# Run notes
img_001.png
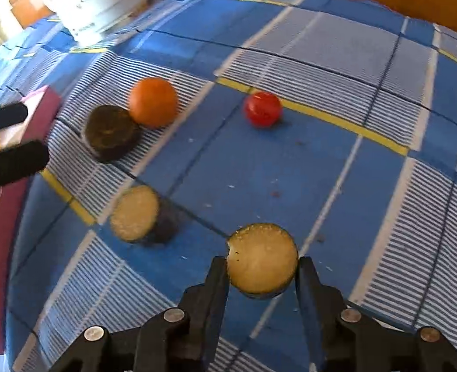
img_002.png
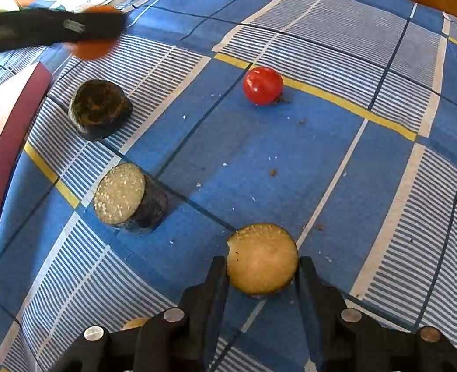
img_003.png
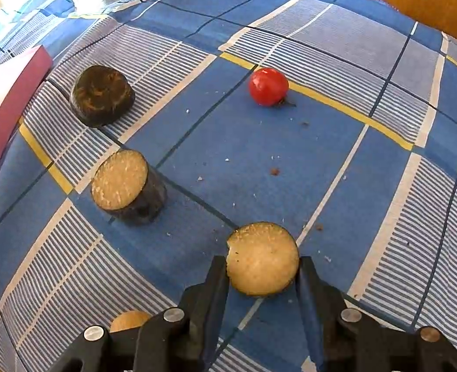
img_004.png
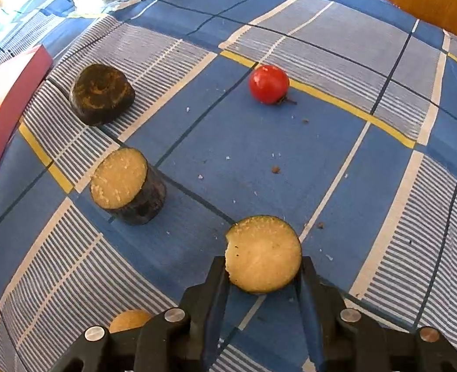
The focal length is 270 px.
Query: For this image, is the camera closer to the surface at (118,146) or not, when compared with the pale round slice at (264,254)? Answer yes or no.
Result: No.
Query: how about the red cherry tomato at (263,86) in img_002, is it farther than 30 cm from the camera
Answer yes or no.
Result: No.
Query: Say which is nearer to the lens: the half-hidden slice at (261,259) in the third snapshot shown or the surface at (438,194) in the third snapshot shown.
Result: The half-hidden slice at (261,259) in the third snapshot shown.
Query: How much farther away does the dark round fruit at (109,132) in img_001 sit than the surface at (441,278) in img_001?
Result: About 7.7 cm.
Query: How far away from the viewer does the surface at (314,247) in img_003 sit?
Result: About 13.1 cm.
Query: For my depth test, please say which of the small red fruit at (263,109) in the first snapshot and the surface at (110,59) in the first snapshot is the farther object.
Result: The surface at (110,59) in the first snapshot.
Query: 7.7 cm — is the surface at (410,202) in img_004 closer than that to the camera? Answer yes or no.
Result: No.
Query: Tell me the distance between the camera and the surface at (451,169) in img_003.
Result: About 13.7 cm.
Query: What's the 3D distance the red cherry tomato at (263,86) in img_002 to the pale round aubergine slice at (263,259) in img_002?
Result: About 10.7 cm.
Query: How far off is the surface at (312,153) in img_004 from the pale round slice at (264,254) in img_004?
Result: About 7.5 cm.
